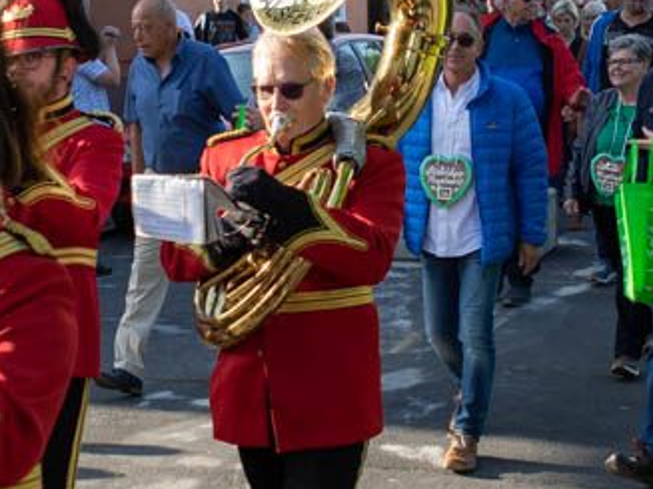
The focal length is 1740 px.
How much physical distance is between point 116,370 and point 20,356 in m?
5.57

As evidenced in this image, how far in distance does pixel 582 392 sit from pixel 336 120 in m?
4.33

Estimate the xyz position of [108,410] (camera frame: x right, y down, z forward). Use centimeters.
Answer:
(-102, 78, 823)

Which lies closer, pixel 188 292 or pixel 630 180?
pixel 630 180

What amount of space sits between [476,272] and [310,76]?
8.96 feet

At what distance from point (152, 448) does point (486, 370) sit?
4.91ft

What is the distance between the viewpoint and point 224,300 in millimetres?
4394

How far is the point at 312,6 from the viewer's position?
4.54 metres

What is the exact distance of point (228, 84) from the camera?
8838 millimetres

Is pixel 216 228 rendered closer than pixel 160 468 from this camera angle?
Yes

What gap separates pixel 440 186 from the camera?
7128 mm

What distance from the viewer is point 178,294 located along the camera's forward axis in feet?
37.0

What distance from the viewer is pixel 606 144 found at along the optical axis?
9.44m

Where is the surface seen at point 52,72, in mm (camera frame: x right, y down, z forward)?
(-813, -510, 5147)

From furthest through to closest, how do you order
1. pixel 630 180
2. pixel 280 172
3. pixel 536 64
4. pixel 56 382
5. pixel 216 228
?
pixel 536 64 > pixel 630 180 > pixel 280 172 > pixel 216 228 > pixel 56 382

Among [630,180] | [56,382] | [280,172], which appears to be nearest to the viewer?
[56,382]

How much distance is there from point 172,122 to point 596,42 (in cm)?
518

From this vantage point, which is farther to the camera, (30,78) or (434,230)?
(434,230)

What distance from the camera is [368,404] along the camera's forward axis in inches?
177

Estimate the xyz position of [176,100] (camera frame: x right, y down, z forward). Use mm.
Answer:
(-753, -723, 8724)

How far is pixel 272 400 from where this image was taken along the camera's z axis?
4.42 m

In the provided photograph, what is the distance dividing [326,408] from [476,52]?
11.6ft

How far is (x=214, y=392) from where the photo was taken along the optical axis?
4541 millimetres
